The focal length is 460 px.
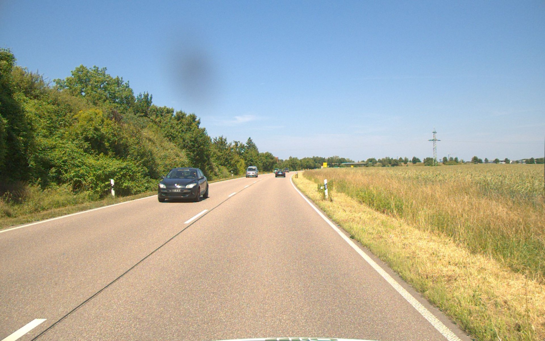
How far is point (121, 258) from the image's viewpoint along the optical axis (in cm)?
773

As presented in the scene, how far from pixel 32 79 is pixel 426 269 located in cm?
2833

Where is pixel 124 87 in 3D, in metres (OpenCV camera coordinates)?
(-19.89, -10.01, 59.86)

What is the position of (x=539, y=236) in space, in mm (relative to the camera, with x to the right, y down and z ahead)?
(4498, 1115, 7862)

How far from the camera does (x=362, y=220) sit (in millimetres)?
12529

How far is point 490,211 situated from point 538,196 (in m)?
2.54

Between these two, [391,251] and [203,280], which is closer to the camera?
[203,280]

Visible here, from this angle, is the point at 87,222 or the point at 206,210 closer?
the point at 87,222

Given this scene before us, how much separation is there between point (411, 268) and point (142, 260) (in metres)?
4.27

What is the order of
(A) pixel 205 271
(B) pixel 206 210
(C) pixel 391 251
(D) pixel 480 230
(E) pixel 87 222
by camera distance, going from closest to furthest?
1. (A) pixel 205 271
2. (C) pixel 391 251
3. (D) pixel 480 230
4. (E) pixel 87 222
5. (B) pixel 206 210

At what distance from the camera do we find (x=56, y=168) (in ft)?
76.2

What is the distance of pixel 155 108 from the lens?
172 feet

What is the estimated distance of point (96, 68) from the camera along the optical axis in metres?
57.6

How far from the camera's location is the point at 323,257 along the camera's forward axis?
7.91 m

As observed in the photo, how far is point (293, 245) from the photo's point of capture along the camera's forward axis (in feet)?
30.1

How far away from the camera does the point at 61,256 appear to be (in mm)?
7767

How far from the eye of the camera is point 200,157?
56352mm

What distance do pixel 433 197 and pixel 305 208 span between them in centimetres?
489

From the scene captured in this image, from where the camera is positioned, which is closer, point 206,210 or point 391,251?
point 391,251

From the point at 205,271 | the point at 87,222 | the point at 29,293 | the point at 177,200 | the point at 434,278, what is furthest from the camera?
the point at 177,200

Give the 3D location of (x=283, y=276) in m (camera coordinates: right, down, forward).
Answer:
(0.10, 1.48, 6.54)

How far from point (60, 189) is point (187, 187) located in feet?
20.6

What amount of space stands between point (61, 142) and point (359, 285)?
22016 mm
